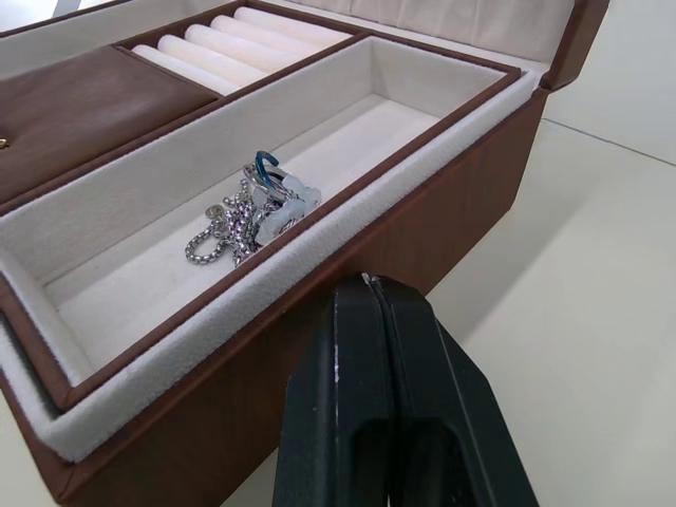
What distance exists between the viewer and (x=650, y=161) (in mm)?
189

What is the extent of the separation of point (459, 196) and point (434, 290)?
0.126 ft

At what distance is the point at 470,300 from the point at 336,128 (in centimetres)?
8.7

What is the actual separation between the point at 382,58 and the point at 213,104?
76mm

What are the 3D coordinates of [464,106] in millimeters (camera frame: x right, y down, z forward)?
(37, -43, 119)

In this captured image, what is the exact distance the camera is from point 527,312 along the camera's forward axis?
137 mm

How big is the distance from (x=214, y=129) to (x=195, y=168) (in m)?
0.01

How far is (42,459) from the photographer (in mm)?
64

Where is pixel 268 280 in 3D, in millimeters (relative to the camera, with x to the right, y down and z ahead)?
(-13, 5, 77)

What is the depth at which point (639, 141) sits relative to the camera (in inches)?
7.87

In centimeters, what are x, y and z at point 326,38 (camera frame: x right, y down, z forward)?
(-0.4, -9.7, 18.4)

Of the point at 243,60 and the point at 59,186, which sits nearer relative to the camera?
the point at 59,186

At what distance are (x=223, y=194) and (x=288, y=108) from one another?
0.04m

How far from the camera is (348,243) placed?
0.307 feet

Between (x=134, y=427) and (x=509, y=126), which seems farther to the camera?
(x=509, y=126)

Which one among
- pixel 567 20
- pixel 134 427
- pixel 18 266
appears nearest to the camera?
pixel 134 427

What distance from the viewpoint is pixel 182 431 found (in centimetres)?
7.4

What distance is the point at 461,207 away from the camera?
0.13 metres

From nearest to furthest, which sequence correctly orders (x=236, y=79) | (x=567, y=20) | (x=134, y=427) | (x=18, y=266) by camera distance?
(x=134, y=427)
(x=18, y=266)
(x=567, y=20)
(x=236, y=79)

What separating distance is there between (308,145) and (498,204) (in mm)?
76

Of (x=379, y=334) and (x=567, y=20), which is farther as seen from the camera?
(x=567, y=20)

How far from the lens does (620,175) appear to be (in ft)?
0.60

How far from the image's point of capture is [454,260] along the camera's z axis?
0.15 m
